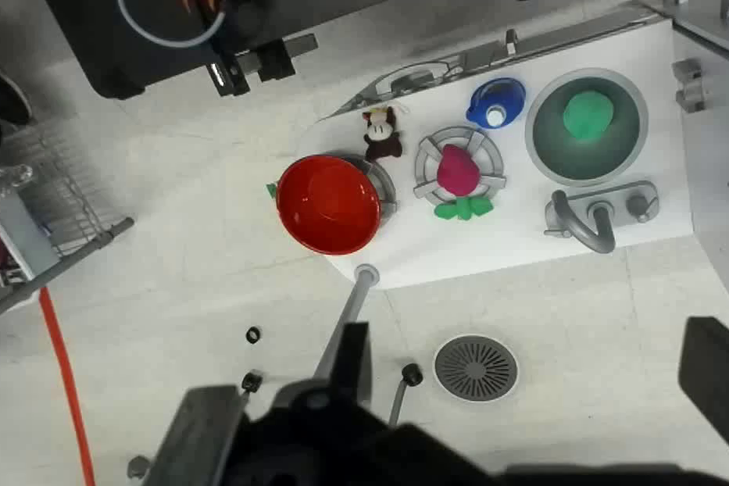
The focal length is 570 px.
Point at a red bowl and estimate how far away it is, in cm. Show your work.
Location: (326, 194)
Endpoints: (276, 205), (379, 205)
Size in pixels = 379 - 276 = 103 px
Real size ≈ 15.9 cm
Distance = focal length × real size / size in pixels = 570 × 15.9 / 103 = 88.0 cm
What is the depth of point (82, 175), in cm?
159.4
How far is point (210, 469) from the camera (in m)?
0.095
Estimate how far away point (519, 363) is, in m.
1.621
